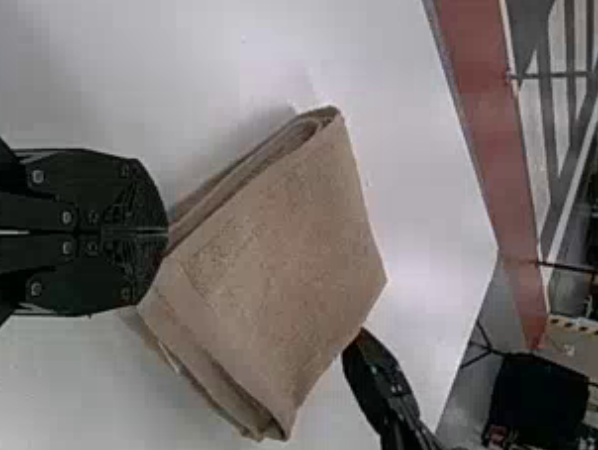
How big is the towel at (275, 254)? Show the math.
Physical size ~ 20.4 cm
Endpoints: (192, 381), (349, 143)
Size in the image = sqrt((349 - 192)**2 + (381 - 143)**2) = 285 px
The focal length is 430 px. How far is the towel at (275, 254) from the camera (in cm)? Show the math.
Distance = focal length * physical size / size in the image = 430 * 20.4 / 285 = 30.8 cm
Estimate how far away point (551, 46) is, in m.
3.995
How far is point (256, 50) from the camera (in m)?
0.301
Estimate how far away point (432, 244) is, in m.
0.601
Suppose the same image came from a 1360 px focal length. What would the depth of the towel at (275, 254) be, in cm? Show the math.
Distance = focal length * physical size / size in the image = 1360 * 20.4 / 285 = 97.3 cm
